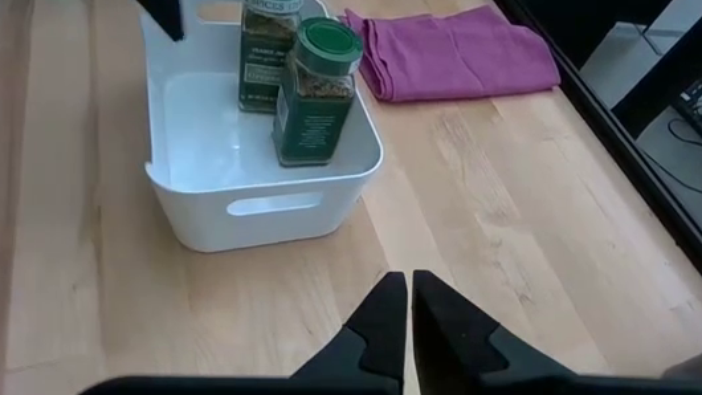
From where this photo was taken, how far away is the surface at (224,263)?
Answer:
0.294 m
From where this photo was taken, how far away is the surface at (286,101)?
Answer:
0.307 m
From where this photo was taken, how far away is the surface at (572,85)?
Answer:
0.500 m
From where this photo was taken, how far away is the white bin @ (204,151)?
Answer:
0.341 m
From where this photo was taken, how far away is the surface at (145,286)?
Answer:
0.273 m
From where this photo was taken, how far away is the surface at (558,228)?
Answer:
0.380 m
